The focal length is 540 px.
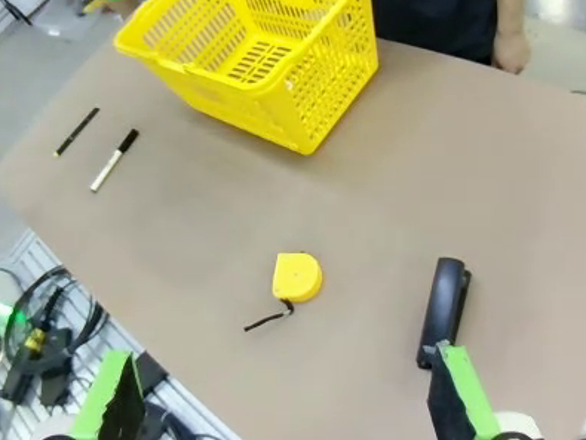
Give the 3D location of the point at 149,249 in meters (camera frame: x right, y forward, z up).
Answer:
(-0.216, 0.788, -0.046)

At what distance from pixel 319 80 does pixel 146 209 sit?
35.2 cm

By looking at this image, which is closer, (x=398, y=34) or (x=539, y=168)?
(x=539, y=168)

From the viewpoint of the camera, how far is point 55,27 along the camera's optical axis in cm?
326.8

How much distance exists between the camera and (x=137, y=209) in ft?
2.75

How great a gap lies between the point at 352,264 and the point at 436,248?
0.344 ft

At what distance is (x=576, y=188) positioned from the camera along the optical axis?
587mm

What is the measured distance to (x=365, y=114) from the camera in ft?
2.50

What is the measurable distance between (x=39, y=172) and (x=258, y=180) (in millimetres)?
522

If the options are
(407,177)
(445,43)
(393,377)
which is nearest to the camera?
(393,377)

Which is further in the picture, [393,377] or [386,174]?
[386,174]

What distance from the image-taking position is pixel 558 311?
1.734ft

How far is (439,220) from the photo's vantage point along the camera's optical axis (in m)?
0.64

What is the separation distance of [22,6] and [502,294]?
4.28 meters

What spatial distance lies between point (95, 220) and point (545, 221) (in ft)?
2.26

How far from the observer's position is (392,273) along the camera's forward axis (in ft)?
2.06

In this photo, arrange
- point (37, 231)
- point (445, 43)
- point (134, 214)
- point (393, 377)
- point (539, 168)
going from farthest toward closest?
point (445, 43)
point (37, 231)
point (134, 214)
point (539, 168)
point (393, 377)

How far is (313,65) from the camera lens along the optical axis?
0.64 metres

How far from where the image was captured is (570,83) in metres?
1.72

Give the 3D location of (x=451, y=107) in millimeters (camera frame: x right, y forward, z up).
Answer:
(221, 711, 154)

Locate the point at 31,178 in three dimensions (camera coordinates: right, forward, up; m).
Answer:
(-0.533, 1.007, 0.081)

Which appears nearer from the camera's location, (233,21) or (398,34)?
(233,21)

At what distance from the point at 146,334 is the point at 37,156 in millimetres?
551
